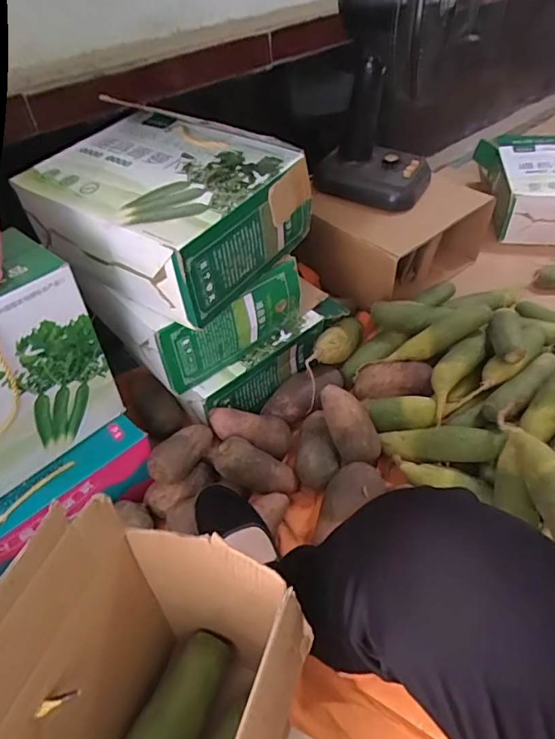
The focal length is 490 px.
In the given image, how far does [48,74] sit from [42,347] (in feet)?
1.687

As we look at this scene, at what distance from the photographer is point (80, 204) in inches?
25.82

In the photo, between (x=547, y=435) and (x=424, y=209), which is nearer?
(x=547, y=435)

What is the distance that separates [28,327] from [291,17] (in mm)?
844

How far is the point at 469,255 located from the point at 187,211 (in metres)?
0.850

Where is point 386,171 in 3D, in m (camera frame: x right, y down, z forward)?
(0.246, -0.449, 1.102)

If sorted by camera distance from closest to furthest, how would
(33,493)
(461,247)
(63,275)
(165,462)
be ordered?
1. (63,275)
2. (33,493)
3. (165,462)
4. (461,247)

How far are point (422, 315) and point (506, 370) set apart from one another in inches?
7.36

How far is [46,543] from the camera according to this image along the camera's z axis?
0.281 m

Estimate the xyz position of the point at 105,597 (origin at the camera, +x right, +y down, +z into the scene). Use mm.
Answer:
(-136, 181, 389)

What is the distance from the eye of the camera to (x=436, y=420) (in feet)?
2.782

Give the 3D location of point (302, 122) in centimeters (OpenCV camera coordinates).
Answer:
(6.3, -61.9, 121.5)

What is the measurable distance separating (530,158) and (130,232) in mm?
1233

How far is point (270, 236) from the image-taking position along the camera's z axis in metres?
0.717

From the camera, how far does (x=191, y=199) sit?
64.4 cm

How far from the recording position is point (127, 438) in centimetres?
72.1

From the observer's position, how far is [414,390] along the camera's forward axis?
888 mm

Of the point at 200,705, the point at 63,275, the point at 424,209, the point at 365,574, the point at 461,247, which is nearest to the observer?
the point at 365,574

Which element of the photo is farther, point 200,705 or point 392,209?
point 392,209

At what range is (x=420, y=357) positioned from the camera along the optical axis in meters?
0.933

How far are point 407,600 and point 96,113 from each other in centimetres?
88.7

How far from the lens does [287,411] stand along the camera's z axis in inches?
34.50

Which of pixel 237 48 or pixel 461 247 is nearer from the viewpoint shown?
pixel 237 48
